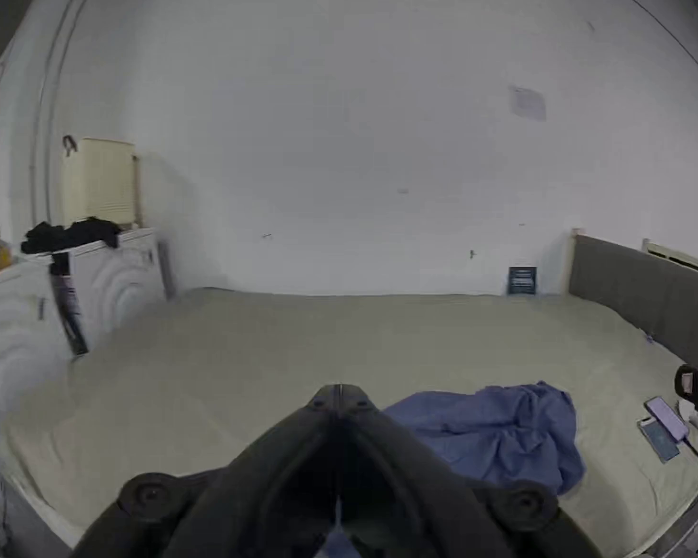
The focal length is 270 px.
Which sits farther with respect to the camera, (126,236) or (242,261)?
(242,261)

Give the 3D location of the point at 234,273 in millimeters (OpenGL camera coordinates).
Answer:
(-586, 29, -1298)

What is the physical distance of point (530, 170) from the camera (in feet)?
3.529

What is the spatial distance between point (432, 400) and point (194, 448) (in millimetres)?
471

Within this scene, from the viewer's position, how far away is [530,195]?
3.641 ft

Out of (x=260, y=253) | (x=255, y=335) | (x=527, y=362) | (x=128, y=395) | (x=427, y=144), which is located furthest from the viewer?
(x=260, y=253)

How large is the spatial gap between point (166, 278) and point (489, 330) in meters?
1.621

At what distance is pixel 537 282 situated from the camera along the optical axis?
121.9 centimetres

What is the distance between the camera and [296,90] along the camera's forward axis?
1.045 m

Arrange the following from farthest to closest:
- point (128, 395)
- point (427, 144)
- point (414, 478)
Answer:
1. point (427, 144)
2. point (128, 395)
3. point (414, 478)

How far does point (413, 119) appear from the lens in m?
1.060

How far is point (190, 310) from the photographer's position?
1000 mm

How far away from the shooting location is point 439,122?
105.5cm

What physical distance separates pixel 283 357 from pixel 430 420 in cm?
42.2

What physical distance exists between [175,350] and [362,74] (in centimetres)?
134.1

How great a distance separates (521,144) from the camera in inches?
41.19

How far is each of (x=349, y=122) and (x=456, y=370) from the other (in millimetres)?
1075

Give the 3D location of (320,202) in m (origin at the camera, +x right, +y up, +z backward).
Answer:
(-0.128, 0.346, -1.186)

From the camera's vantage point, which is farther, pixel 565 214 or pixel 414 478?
pixel 565 214

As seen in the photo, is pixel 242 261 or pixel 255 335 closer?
pixel 255 335

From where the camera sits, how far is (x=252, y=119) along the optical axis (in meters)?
1.091

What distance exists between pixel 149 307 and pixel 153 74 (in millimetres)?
1370

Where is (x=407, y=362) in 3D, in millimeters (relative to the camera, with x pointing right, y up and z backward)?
(155, -220, -680)
